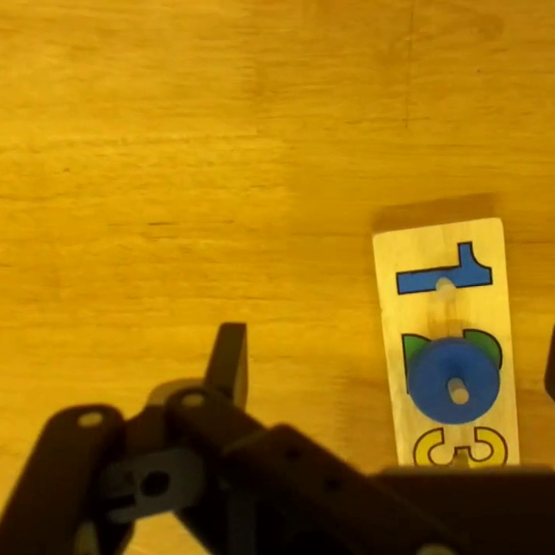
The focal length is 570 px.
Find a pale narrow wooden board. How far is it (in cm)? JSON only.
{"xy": [422, 316], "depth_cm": 25.2}
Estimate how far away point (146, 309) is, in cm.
26.7
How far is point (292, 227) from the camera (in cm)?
25.2
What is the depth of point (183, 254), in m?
0.26
